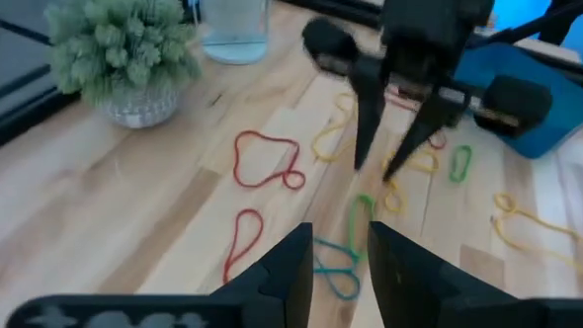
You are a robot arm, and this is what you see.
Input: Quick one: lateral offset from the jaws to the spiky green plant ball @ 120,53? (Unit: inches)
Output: Left: 7.5 in.
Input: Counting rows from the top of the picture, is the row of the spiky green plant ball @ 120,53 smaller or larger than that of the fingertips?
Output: Smaller.
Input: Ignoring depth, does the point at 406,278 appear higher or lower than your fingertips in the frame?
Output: Lower.
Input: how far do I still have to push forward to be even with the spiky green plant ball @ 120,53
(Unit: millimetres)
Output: About 220 mm.
